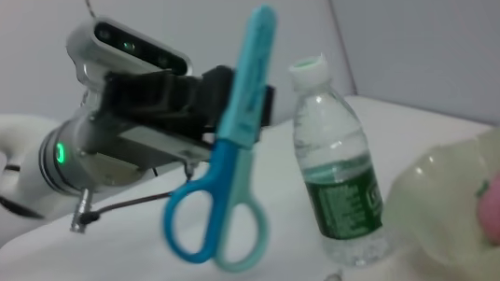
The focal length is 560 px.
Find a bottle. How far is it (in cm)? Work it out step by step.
Location: (330, 140)
Edge pixels: (305, 60), (366, 264)
Apparent size = √((366 − 305)² + (264 − 60)²) = 213 px
Physical size ≈ 18.1 cm
Distance = focal length × physical size ÷ apparent size = 560 × 18.1 ÷ 213 = 47.6 cm
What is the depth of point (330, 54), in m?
0.911
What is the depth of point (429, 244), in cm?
40.7
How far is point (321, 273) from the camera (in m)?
0.494
